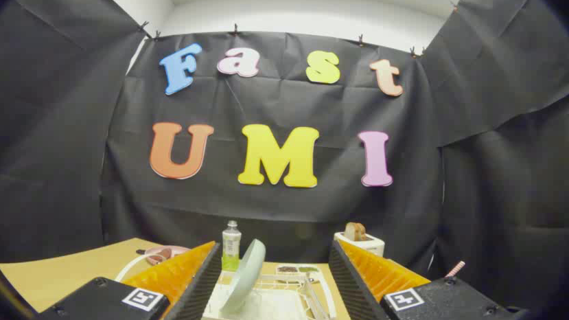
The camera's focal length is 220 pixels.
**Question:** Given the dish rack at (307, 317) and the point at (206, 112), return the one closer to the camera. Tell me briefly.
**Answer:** The dish rack at (307, 317) is the nearer one.

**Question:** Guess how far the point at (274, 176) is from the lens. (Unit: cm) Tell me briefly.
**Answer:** About 95.4 centimetres from the camera.

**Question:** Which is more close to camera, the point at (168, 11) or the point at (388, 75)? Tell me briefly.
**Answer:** The point at (388, 75).

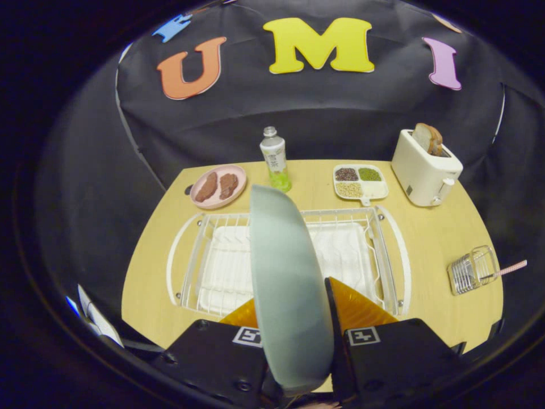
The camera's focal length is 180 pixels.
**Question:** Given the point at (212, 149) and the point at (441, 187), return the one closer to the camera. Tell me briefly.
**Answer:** The point at (441, 187) is the nearer one.

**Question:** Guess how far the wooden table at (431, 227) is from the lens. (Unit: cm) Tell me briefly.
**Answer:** About 35.7 centimetres from the camera.

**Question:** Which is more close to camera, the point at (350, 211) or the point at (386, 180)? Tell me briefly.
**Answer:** The point at (350, 211).

